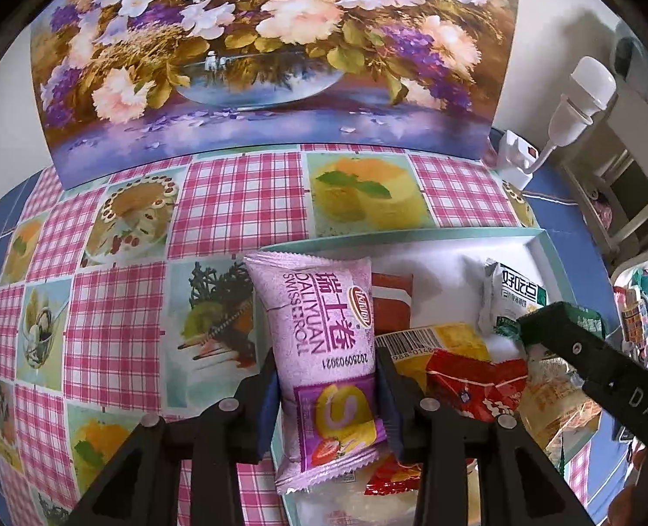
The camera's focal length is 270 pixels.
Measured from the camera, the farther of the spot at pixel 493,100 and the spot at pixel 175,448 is the spot at pixel 493,100.
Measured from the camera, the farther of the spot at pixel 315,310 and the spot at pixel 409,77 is the spot at pixel 409,77.
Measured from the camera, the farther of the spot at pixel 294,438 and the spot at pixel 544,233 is the spot at pixel 544,233.
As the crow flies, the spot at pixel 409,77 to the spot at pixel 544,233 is twenty-two centimetres.
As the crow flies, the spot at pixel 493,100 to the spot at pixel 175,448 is forty centimetres.
